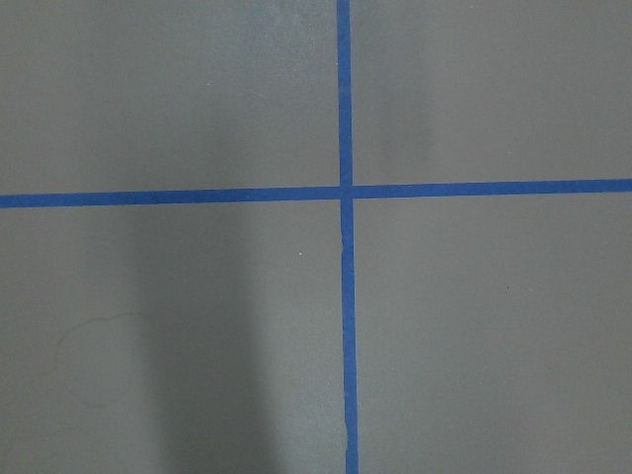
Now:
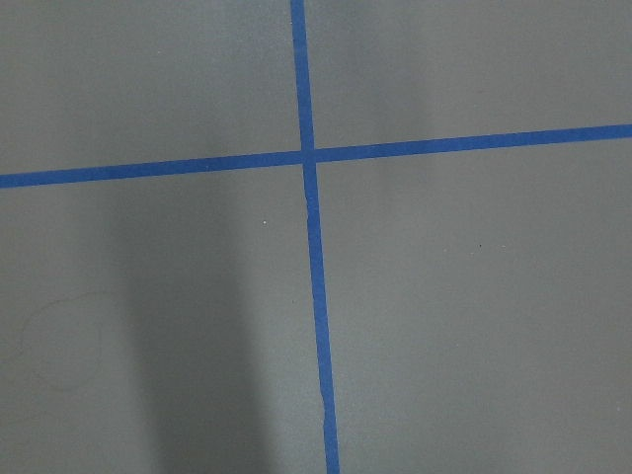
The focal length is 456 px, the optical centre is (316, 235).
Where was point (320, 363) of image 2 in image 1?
[346, 394]
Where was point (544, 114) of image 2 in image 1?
[577, 163]
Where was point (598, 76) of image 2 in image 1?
[631, 130]
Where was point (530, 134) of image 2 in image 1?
[562, 183]
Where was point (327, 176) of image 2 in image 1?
[363, 212]
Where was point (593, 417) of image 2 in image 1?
[609, 459]
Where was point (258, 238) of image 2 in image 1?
[292, 269]
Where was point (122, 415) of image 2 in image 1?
[150, 434]
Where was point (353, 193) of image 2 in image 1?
[387, 230]
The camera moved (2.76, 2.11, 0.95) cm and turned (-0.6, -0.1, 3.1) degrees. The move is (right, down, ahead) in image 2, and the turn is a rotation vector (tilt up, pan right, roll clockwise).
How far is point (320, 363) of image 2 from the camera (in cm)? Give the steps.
Same point in image 1: (346, 394)
Lens distortion: small
Without the rotation = (346, 394) rotated by (0.6, 0.1, -3.1) degrees = (355, 387)
Parallax in x = 355 - 320 = 35 px
Pixels from centre = 355 - 316 = 39 px
Depth = (focal length * move right - pixels from centre * move ahead) / parallax = (456 * 2.76 - 39 * 0.95) / 35 = (1258.56 - 37.05) / 35 = 1221.51 / 35 = 34.9 cm
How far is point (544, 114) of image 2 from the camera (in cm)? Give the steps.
Same point in image 1: (577, 163)
Lens distortion: small
Without the rotation = (577, 163) rotated by (0.6, 0.1, -3.1) degrees = (574, 144)
Parallax in x = 574 - 544 = 30 px
Pixels from centre = 574 - 316 = 258 px
Depth = (focal length * move right - pixels from centre * move ahead) / parallax = (456 * 2.76 - 258 * 0.95) / 30 = (1258.56 - 245.1) / 30 = 1013.46 / 30 = 33.8 cm
